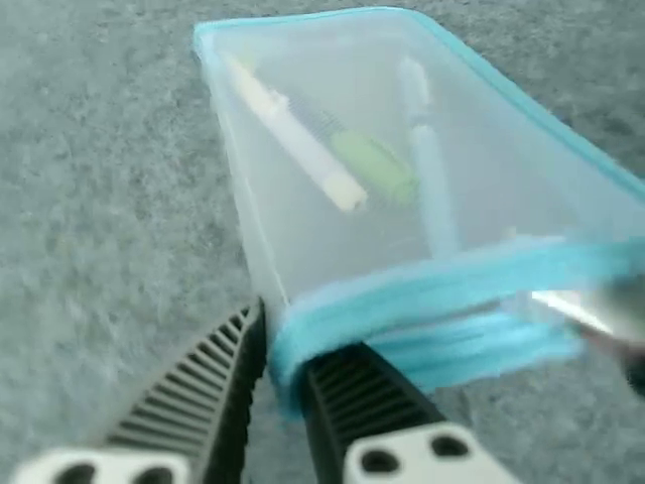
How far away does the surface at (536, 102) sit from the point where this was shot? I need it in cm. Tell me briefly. Maybe 21.0 cm.
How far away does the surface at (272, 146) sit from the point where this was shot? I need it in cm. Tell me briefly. Maybe 18.9 cm.
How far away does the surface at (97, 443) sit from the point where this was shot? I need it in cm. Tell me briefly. Maybe 7.4 cm.
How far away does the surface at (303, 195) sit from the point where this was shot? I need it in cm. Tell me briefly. Maybe 17.4 cm.
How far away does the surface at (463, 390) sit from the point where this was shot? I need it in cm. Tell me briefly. Maybe 16.7 cm.
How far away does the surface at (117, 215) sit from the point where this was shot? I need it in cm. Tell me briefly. Maybe 20.7 cm.
